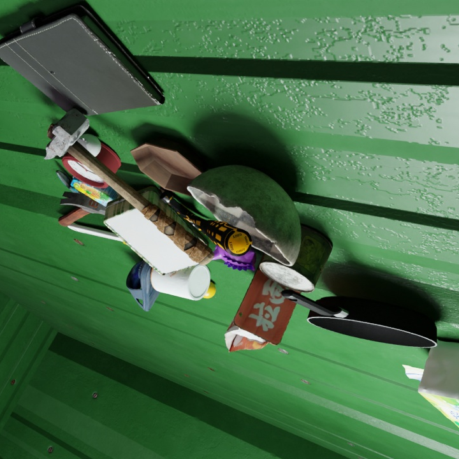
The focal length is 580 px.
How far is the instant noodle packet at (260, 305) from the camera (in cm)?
104.9
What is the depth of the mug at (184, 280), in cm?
127.8
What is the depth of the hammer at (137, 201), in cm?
90.1
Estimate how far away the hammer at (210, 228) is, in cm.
88.0
